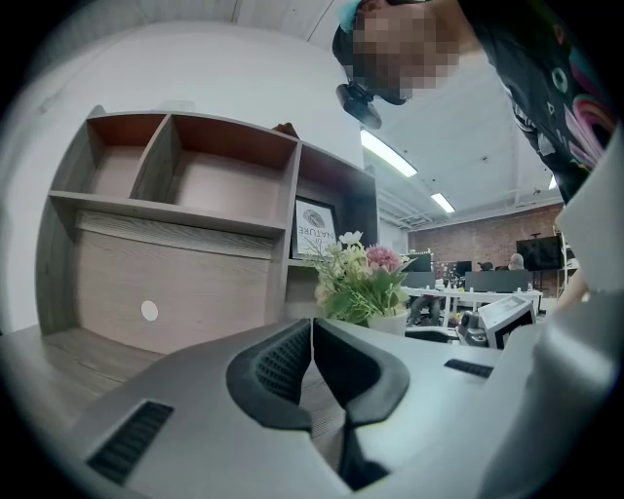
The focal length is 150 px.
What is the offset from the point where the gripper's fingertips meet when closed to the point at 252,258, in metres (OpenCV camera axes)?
(-0.158, -0.032, 0.244)

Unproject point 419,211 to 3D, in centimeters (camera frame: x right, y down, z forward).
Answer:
(325.5, -115.4, 378.7)

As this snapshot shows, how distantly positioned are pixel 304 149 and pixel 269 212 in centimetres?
19.0

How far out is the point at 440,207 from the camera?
3.344 meters

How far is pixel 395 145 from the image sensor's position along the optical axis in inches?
78.26

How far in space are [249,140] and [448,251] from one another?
17.869 feet

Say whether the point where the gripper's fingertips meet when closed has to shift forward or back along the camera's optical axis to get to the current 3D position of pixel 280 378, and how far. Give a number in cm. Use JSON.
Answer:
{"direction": "back", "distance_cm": 4.2}

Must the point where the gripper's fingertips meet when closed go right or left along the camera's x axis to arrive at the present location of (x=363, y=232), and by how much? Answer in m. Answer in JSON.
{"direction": "right", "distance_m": 0.151}

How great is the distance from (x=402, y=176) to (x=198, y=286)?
11.563 ft

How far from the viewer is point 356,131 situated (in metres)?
0.634

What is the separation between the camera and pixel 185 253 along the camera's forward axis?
286 millimetres

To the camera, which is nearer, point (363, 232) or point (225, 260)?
point (225, 260)

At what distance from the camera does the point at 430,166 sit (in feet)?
7.199

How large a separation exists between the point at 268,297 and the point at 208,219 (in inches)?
8.44

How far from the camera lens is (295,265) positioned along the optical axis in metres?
0.280

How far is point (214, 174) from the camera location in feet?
1.086

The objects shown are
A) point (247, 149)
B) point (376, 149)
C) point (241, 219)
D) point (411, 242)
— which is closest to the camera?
point (241, 219)

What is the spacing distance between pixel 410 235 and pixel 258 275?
5.770 m

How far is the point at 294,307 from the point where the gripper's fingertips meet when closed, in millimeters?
320

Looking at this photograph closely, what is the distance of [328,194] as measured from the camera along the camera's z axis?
0.486 metres

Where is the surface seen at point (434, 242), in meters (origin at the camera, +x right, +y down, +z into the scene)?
(4.003, -0.261, 3.994)

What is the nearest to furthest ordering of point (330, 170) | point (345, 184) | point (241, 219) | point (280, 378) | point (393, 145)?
point (280, 378)
point (241, 219)
point (330, 170)
point (345, 184)
point (393, 145)

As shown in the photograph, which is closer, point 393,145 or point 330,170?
point 330,170

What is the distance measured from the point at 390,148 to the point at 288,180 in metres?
2.080

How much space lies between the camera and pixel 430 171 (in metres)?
2.321

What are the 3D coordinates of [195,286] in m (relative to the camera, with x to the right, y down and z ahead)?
(-0.274, 0.085, 0.290)

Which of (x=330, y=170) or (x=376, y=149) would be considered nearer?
(x=330, y=170)
